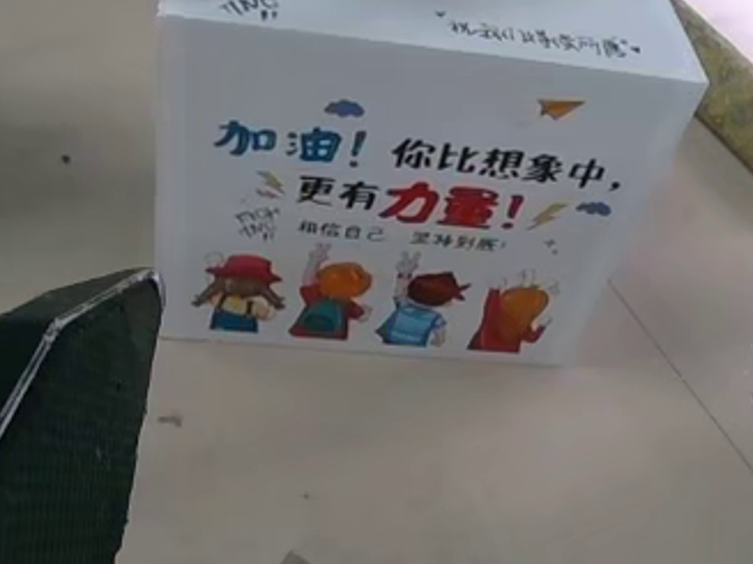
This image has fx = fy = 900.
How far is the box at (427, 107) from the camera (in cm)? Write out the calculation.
Actual size: about 17.4 cm
Opposite edges: (160, 87), (684, 128)
Apparent size = sqrt((684 - 160)^2 + (128 - 87)^2) = 526 px
Depth = focal length * actual size / apparent size = 900 * 17.4 / 526 = 29.8 cm
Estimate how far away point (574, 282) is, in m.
0.346
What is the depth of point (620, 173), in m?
0.312
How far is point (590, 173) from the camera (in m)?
0.312
